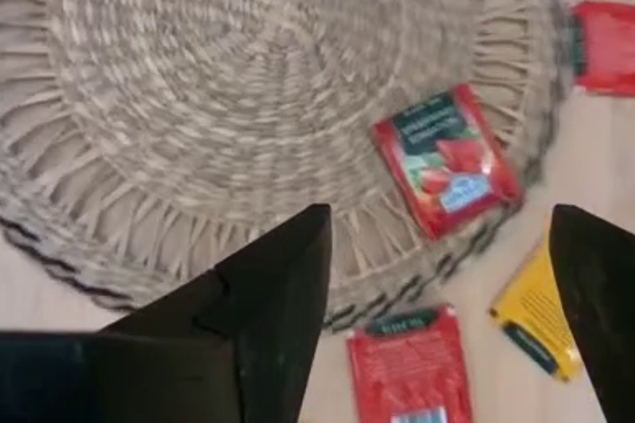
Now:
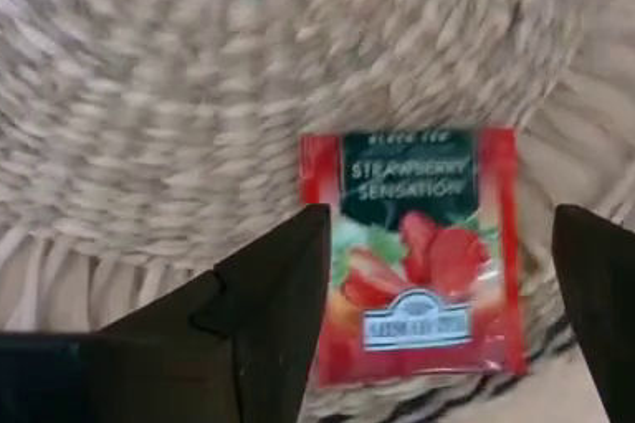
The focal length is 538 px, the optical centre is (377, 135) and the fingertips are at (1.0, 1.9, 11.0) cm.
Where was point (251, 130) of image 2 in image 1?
[345, 135]
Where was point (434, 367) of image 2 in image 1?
[481, 209]
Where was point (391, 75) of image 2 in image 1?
[398, 81]
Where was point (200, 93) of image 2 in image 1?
[313, 127]
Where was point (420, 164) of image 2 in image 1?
[433, 116]
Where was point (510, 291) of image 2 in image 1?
[500, 160]
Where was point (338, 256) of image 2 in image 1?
[413, 175]
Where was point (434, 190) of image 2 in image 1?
[445, 125]
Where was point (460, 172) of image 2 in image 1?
[453, 113]
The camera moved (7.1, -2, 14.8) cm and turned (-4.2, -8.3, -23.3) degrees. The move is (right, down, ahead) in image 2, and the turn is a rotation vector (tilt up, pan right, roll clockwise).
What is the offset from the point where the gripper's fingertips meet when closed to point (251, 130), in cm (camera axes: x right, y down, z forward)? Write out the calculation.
Same point in image 1: (345, 135)
Lens distortion: small
With the camera's turn undone = (345, 135) rotated by (4.2, 8.3, 23.3) degrees = (432, 99)
Disparity in x = 432 − 251 = 181 px
Pixels from centre = 432 − 377 = 55 px
Depth = (focal length × move right − pixels from centre × move ahead) ÷ disparity = (538 × 7.1 − 55 × 14.8) ÷ 181 = (3819.8 − 814) ÷ 181 = 3005.8 ÷ 181 = 16.6 cm
Right of the camera = (x − centre x) × depth ÷ focal length = (251 − 377) × 16.6 ÷ 538 = -3.9 cm
Down from the camera = (y − centre y) × depth ÷ focal length = (130 − 135) × 16.6 ÷ 538 = -0.2 cm
From the fingertips = (right, down, depth) − fingertips = (-3.9, -0.2, 16.6) − (1.0, 1.9, 11.0) = (-4.9, -2.1, 5.6) cm
Between the fingers? no
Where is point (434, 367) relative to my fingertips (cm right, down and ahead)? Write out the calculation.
Same point in image 1: (481, 209)
Lens distortion: small
With the camera's turn undone = (481, 209) rotated by (4.2, 8.3, 23.3) degrees = (530, 224)
Disparity in y = 224 − 367 = -143 px
Pixels from centre = 224 − 135 = 89 px
Depth = (focal length × move down − pixels from centre × move ahead) ÷ disparity = (538 × (-2) − 89 × 14.8) ÷ (-143) = (-1076 − 1317.2) ÷ (-143) = -2393.2 ÷ (-143) = 16.7 cm
Right of the camera = (x − centre x) × depth ÷ focal length = (434 − 377) × 16.7 ÷ 538 = 1.8 cm
Down from the camera = (y − centre y) × depth ÷ focal length = (367 − 135) × 16.7 ÷ 538 = 7.2 cm
From the fingertips = (right, down, depth) − fingertips = (1.8, 7.2, 16.7) − (1.0, 1.9, 11.0) = (0.8, 5.3, 5.7) cm
Between the fingers? no
